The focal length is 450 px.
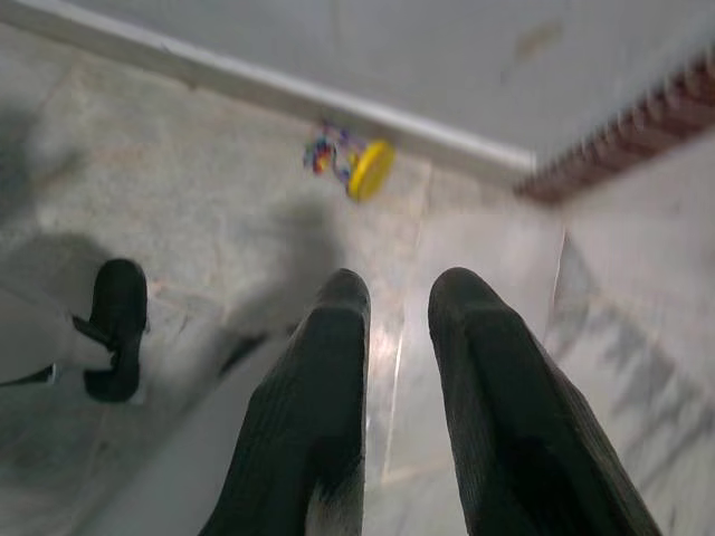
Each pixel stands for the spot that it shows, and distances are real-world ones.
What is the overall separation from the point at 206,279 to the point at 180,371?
134 mm

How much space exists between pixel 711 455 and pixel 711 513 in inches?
3.19

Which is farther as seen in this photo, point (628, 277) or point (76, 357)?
point (628, 277)

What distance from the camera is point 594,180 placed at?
508mm

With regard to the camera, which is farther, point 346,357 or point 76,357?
point 76,357

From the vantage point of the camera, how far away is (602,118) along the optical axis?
426 mm

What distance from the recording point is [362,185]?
23.73 inches

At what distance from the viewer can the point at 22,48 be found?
667mm

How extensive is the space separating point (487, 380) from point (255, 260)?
23.99 inches

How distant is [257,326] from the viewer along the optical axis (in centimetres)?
64.5

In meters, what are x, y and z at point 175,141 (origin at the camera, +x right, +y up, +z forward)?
(-0.260, 0.174, 0.659)

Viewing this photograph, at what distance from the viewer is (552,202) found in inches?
25.36

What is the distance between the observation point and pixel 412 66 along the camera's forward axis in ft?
1.46

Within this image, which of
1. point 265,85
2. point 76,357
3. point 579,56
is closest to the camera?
point 579,56

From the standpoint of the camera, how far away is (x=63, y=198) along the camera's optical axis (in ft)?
2.16

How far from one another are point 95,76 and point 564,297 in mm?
759

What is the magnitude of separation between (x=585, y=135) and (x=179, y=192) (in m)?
0.53

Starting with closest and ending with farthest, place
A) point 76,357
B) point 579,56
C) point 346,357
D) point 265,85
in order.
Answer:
1. point 346,357
2. point 579,56
3. point 76,357
4. point 265,85

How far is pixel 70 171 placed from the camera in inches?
25.93

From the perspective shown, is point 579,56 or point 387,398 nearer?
point 579,56

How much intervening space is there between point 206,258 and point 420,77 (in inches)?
15.17

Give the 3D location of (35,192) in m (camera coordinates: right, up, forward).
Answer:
(-0.463, 0.099, 0.657)

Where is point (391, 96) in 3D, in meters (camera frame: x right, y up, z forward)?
(0.042, 0.188, 0.519)
